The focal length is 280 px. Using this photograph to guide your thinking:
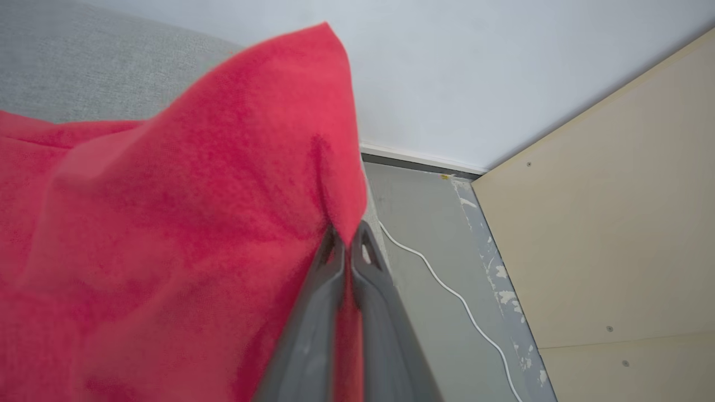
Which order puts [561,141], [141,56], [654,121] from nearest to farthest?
[141,56]
[654,121]
[561,141]

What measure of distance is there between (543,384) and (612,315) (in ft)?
0.843

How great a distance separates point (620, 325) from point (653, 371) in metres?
0.106

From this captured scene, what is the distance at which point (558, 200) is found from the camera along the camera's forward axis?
0.746 meters

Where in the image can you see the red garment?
(167,223)

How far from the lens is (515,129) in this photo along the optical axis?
0.835 meters

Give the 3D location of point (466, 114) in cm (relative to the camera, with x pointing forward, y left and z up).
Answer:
(73.0, -29.3, 22.7)

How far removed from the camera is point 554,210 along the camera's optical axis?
75.2cm

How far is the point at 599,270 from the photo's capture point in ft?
2.191

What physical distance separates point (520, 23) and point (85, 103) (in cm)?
67.1

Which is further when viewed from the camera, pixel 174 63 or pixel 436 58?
pixel 436 58

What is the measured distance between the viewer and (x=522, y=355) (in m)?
0.726

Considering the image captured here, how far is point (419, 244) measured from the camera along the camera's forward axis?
0.739 metres

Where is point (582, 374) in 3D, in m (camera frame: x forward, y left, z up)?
(0.690, -0.596, -0.465)

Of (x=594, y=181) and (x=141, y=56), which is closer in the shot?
(x=141, y=56)

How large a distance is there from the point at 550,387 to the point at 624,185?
0.568m

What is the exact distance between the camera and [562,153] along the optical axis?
0.737 metres

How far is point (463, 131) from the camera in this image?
78.9 centimetres
